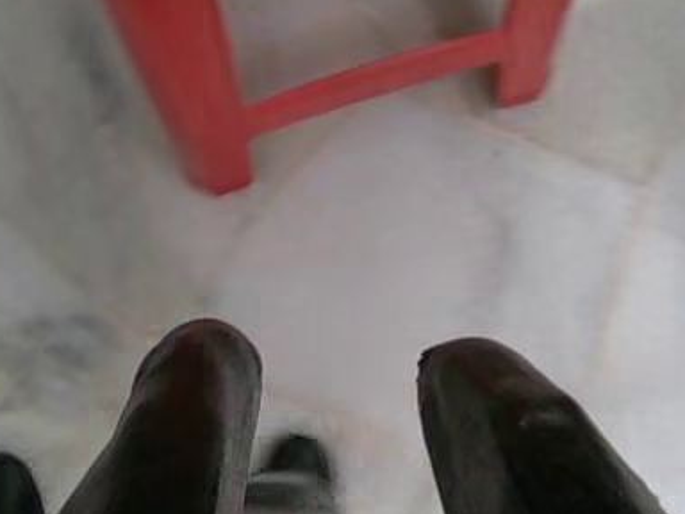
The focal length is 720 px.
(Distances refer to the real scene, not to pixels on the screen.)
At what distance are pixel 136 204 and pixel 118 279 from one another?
7.1cm

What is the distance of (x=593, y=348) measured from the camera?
644 millimetres

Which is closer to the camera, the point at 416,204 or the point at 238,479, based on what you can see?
the point at 238,479

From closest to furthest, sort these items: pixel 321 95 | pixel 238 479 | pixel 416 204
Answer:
pixel 238 479 < pixel 321 95 < pixel 416 204

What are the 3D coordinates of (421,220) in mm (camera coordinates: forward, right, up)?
(657, 70, 32)

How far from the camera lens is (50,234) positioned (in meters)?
0.662

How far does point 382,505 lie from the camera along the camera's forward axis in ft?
2.056

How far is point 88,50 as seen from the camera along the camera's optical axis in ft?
2.262

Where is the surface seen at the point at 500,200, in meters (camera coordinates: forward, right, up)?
(0.659, 0.141, 0.050)

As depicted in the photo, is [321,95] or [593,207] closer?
[321,95]

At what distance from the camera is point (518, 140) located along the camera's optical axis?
2.186ft

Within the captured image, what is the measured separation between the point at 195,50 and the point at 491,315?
1.155ft

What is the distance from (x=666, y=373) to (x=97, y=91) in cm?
58.3

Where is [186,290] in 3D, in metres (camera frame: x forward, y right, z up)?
(0.655, -0.144, -0.030)

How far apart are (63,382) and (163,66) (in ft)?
1.123

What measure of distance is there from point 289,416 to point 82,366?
0.197m

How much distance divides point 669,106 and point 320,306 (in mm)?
365

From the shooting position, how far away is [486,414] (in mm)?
75

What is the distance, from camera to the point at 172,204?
0.663 metres

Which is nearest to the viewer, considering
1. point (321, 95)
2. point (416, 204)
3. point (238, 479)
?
point (238, 479)

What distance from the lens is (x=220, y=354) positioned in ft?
0.294

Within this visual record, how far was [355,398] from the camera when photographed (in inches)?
25.15
